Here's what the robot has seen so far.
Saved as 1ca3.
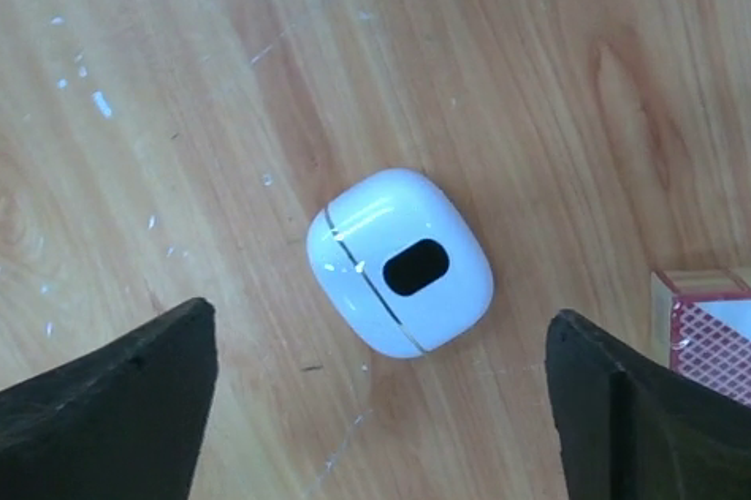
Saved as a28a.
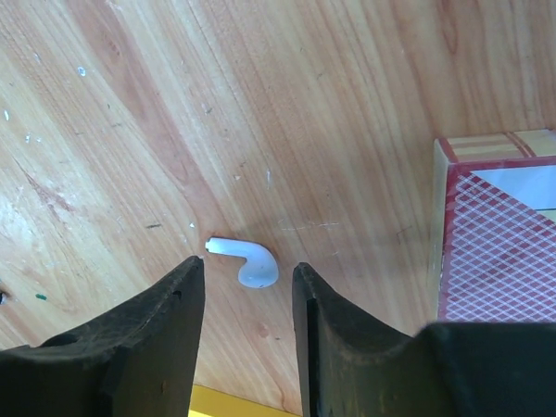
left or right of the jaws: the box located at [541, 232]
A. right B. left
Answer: A
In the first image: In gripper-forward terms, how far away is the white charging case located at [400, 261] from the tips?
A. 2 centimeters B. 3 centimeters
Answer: B
